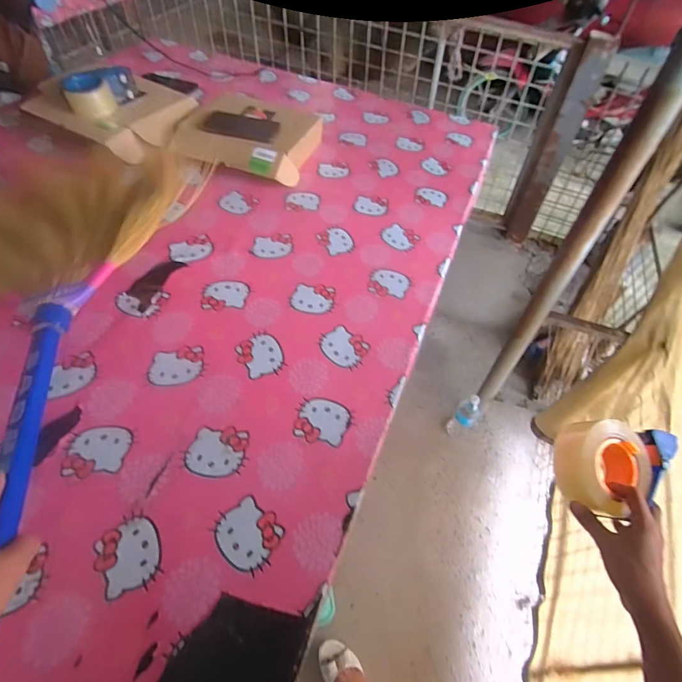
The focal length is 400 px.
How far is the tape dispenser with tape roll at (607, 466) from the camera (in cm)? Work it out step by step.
Opposite edges: (553, 452), (677, 452)
Physical span ≈ 16.4 cm
Span in pixels = 677 − 553 = 124 px
Distance from the camera = focal length × physical span / span in pixels = 400 × 16.4 / 124 = 52.9 cm
